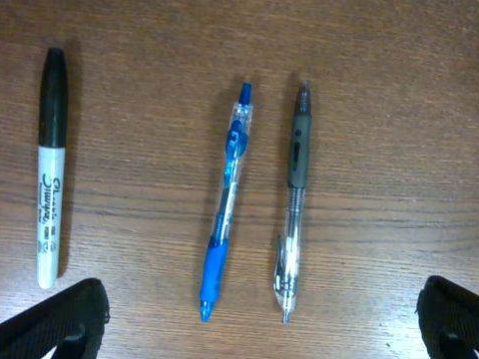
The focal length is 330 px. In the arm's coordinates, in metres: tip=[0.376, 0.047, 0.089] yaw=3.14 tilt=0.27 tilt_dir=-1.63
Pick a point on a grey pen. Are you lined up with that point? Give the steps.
Grey pen: at (289, 240)
Going straight down, the gripper lands at: (263, 205)
Gap right in the picture ≈ 0.016 m
Gap up in the picture ≈ -0.020 m
Picture right, in the arm's axes = (cos(yaw), sin(yaw)) = (cos(3.14), sin(3.14)) = (-1.000, 0.002)
Picture up, in the arm's axes = (-sin(yaw), cos(yaw)) = (-0.002, -1.000)
Move = gap right × picture right + gap up × picture up = 0.016 × (-1.000, 0.002) + (-0.020) × (-0.002, -1.000) = (-0.016, 0.020) m
Goal = tip + move = (0.376, 0.047) + (-0.016, 0.020) = (0.360, 0.067) m
Length of the move = √((-0.016)² + 0.020²) = 0.026 m
Lined up (within 0.02 m)? 0.026 ≥ 0.02, so no
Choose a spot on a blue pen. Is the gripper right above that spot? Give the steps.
Blue pen: at (237, 144)
Going straight down, the gripper lands at: (263, 205)
Gap right in the picture ≈ -0.014 m
Gap up in the picture ≈ 0.037 m
Picture right, in the arm's axes = (cos(yaw), sin(yaw)) = (cos(3.14), sin(3.14)) = (-1.000, 0.002)
Picture up, in the arm's axes = (-sin(yaw), cos(yaw)) = (-0.002, -1.000)
Move = gap right × picture right + gap up × picture up = -0.014 × (-1.000, 0.002) + 0.037 × (-0.002, -1.000) = (0.014, -0.037) m
Goal = tip + move = (0.376, 0.047) + (0.014, -0.037) = (0.390, 0.010) m
Length of the move = √(0.014² + (-0.037)²) = 0.040 m
Lined up (within 0.02 m)? 0.040 ≥ 0.02, so no
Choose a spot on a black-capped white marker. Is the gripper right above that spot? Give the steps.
Black-capped white marker: at (52, 119)
Going straight down, the gripper lands at: (263, 205)
Gap right in the picture ≈ -0.110 m
Gap up in the picture ≈ 0.050 m
Picture right, in the arm's axes = (cos(yaw), sin(yaw)) = (cos(3.14), sin(3.14)) = (-1.000, 0.002)
Picture up, in the arm's axes = (-sin(yaw), cos(yaw)) = (-0.002, -1.000)
Move = gap right × picture right + gap up × picture up = -0.110 × (-1.000, 0.002) + 0.050 × (-0.002, -1.000) = (0.110, -0.050) m
Goal = tip + move = (0.376, 0.047) + (0.110, -0.050) = (0.486, -0.003) m
Length of the move = √(0.110² + (-0.050)²) = 0.121 m
Lined up (within 0.02 m)? 0.121 ≥ 0.02, so no
